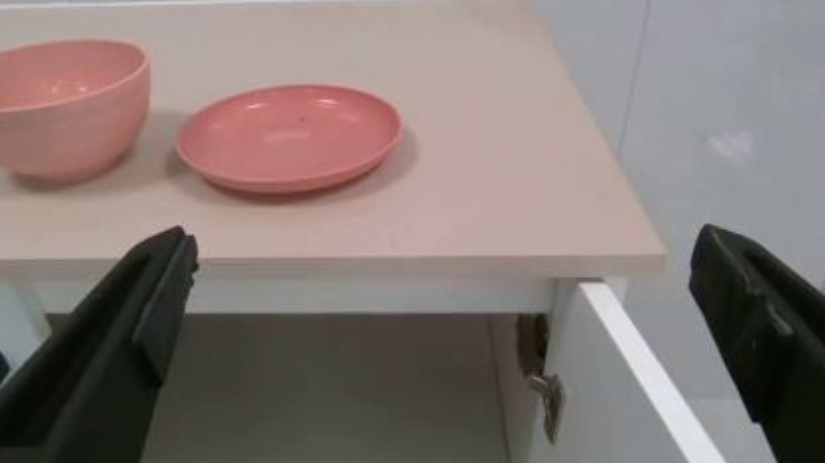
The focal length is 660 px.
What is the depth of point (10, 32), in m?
0.767
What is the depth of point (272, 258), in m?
0.401
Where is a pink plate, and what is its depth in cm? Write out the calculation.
Pixel: (280, 140)
Edges: (178, 139), (396, 139)
Span in the image = 396 - 178 = 218 px
Real span: about 16.4 cm
Depth = focal length * real span / span in the image = 660 * 16.4 / 218 = 49.7 cm
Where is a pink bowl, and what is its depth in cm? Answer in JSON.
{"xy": [64, 132], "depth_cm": 43.2}
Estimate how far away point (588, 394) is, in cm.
41.2
